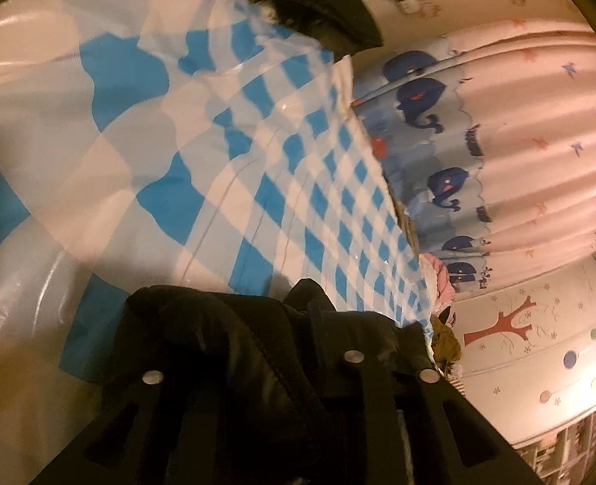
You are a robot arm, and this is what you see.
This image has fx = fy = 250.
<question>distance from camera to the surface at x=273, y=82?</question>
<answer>322 millimetres</answer>
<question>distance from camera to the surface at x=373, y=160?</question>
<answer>725 millimetres</answer>
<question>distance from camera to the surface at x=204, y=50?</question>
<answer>169 millimetres</answer>
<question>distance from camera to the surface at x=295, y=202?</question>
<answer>387 millimetres</answer>
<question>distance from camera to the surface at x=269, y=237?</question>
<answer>297 millimetres</answer>
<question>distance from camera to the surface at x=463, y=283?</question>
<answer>1548 millimetres</answer>
